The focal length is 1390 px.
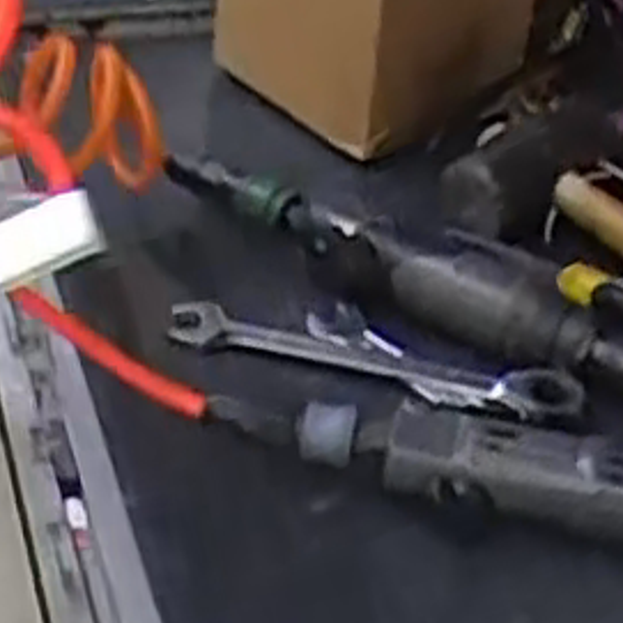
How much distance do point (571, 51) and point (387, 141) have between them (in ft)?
0.390

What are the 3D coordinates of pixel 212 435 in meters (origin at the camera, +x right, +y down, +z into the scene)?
(-0.040, 0.051, 0.572)

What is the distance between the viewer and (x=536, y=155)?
0.723 metres

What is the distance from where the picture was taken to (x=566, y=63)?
0.794 metres

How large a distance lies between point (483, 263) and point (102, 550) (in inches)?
8.66

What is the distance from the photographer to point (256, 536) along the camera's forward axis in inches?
21.69

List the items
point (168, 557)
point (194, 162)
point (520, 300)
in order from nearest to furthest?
point (168, 557), point (520, 300), point (194, 162)

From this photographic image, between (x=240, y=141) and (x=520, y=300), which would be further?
(x=240, y=141)

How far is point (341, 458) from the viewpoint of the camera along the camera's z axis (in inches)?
22.34

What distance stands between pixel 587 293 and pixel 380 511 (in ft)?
0.542

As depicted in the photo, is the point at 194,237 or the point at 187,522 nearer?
the point at 187,522

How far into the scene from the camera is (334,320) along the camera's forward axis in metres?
0.680

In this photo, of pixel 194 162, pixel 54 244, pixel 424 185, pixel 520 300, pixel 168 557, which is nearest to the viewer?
pixel 54 244

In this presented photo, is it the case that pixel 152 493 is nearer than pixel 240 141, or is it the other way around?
pixel 152 493

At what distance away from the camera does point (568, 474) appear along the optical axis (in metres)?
0.545

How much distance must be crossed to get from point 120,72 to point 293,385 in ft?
0.556

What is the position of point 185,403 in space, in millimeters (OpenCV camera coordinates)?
(-52, 38, 575)

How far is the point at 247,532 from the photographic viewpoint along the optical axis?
552 mm

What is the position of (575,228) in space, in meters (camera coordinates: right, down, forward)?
(0.140, -0.044, 0.727)

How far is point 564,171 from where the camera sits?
71.1 cm

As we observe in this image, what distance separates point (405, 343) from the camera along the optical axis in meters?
0.654

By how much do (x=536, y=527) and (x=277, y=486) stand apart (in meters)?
0.105

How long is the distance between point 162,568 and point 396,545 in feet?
0.302
